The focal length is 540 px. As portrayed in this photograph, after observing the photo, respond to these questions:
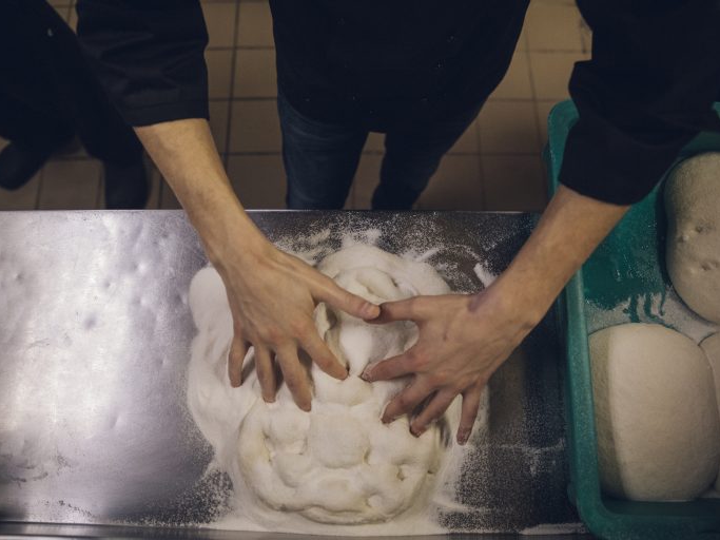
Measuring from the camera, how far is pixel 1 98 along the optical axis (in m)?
1.43

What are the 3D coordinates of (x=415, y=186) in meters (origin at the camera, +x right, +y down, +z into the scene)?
(0.14, -0.21, 1.37)

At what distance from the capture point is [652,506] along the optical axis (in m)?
0.81

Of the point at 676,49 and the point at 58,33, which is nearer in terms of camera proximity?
the point at 676,49

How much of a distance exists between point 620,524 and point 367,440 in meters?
0.36

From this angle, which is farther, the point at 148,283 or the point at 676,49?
the point at 148,283

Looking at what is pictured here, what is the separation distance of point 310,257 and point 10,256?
1.77 feet

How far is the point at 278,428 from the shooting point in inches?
31.7

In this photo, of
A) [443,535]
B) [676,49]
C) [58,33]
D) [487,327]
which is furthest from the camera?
[58,33]

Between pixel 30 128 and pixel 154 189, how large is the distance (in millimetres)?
385

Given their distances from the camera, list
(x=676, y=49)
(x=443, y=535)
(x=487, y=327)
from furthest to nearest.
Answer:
(x=443, y=535) → (x=487, y=327) → (x=676, y=49)

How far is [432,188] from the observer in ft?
5.99

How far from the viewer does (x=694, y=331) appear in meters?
0.95

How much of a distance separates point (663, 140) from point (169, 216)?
0.79 metres

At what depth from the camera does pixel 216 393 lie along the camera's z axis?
871 mm

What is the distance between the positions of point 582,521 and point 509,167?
128 centimetres

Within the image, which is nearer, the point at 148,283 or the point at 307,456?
the point at 307,456

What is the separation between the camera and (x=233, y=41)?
197cm

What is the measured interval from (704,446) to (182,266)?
0.89 meters

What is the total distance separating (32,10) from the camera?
117 centimetres

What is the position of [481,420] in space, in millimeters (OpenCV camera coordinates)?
(194, 241, 871)

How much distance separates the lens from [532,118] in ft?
6.23

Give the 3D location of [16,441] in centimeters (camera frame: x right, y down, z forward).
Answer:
(-55, 27, 88)
